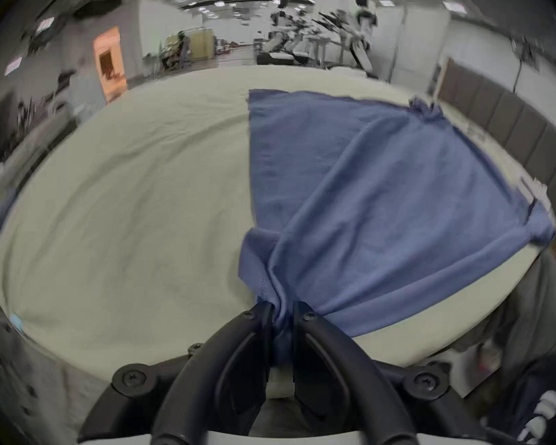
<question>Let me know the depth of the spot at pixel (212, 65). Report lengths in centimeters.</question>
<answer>417.8 cm</answer>
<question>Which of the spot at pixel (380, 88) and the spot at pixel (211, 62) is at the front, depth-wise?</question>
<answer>the spot at pixel (380, 88)</answer>
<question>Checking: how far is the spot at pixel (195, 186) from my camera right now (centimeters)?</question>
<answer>17.7 cm</answer>
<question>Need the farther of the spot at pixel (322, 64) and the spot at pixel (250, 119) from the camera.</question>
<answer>the spot at pixel (322, 64)</answer>
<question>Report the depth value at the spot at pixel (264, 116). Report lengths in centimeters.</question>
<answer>26.4 cm</answer>
